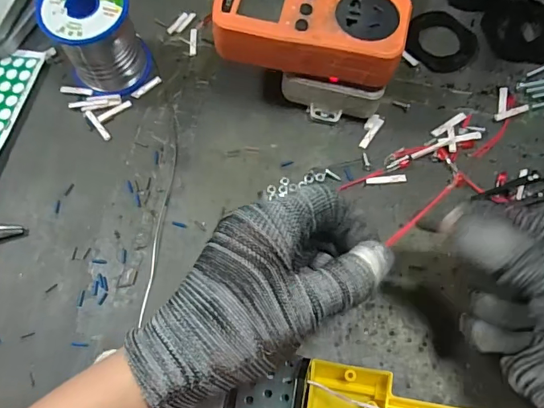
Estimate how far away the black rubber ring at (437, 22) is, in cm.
36.7
